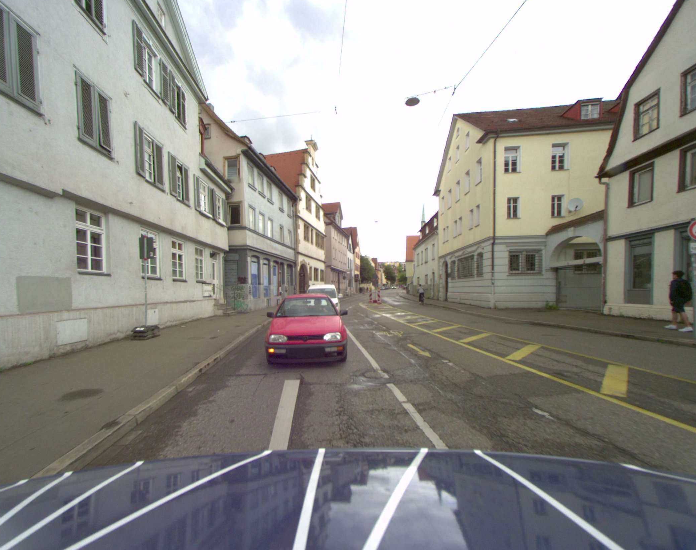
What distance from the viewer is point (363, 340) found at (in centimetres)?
890

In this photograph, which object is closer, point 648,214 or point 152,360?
point 152,360

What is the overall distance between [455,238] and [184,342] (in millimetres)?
23476

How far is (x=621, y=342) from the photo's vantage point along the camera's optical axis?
923cm

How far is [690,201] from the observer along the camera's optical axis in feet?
39.4

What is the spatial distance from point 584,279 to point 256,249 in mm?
20066

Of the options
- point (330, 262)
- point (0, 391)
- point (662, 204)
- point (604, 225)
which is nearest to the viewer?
point (0, 391)

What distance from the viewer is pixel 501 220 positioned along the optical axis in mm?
20008

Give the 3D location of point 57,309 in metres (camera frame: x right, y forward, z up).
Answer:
(-6.33, 6.02, -0.73)

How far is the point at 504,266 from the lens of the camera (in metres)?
20.1

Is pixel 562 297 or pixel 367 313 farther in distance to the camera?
pixel 562 297

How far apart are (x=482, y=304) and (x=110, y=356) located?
20.5 meters

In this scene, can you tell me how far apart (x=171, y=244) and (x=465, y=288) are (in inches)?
818

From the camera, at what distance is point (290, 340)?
18.0ft

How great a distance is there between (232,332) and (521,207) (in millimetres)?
18630

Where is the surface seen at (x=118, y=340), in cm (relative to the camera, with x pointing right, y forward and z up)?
(-636, 770, -181)

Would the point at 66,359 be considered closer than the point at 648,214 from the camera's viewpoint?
Yes

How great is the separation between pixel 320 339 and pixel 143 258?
20.3 ft

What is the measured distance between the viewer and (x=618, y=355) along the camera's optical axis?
23.8 feet

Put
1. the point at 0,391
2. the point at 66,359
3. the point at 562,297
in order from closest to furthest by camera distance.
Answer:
the point at 0,391, the point at 66,359, the point at 562,297

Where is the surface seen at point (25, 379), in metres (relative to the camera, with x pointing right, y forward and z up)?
(-5.75, 4.79, -1.85)

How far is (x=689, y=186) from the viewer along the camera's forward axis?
1227 cm

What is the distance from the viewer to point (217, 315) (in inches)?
586
